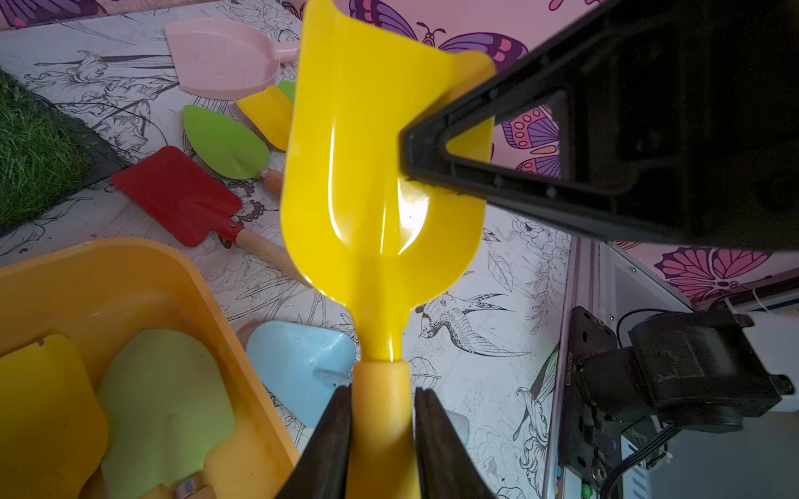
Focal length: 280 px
### How far apart sideways are the gripper tips and the yellow shovel near (380,172), and in what direction (mm)?
Left 2 mm.

### Is it an upward or downward move in the gripper's image to point at the yellow shovel near (380,172)?
Up.

### What advance is still needed to bring the fingertips level with the yellow shovel near (380,172) (mm)?
Approx. 31 mm.

